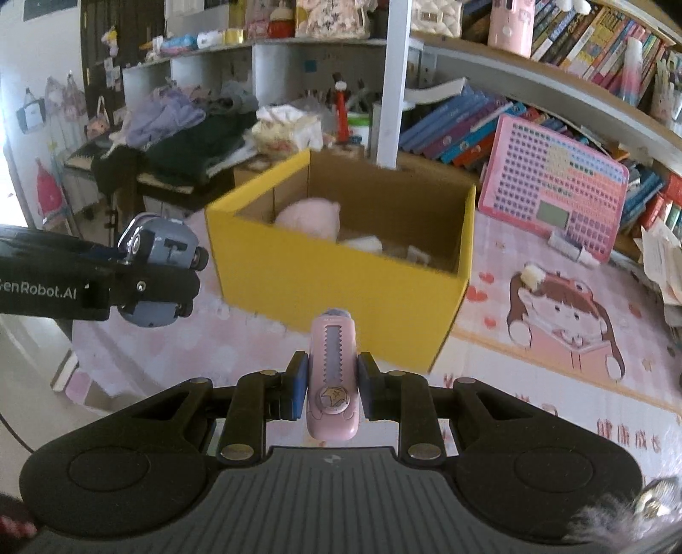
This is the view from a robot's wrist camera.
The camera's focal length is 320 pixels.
### How far back from the lens is the counter at [554, 384]? No need to be exact.
About 274 millimeters.

### Which is at a greater distance from the camera, the surface at [290, 84] or the pink utility knife at [331, 375]?
The surface at [290, 84].

### Depth reading at the box at [341, 272]? No need to be exact.
About 253 millimeters.

### Quick one: depth of the pink plush toy at [309, 217]? No need to be exact.
About 367 millimeters.

